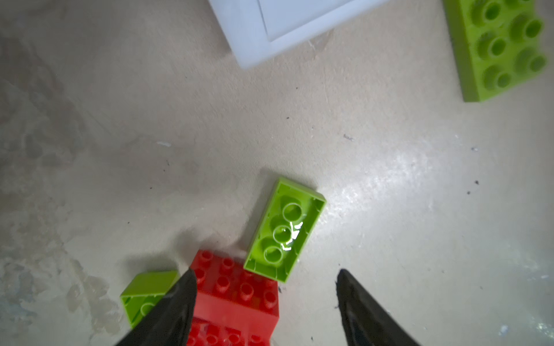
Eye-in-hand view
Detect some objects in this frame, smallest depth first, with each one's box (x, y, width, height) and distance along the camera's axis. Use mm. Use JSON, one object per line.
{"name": "white plastic box", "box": [209, 0, 178, 69], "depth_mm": 75}
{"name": "red toy brick", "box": [190, 250, 89, 95], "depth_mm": 122}
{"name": "green toy brick", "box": [244, 178, 82, 105], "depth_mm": 126}
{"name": "green toy brick", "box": [120, 271, 59, 57], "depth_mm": 131}

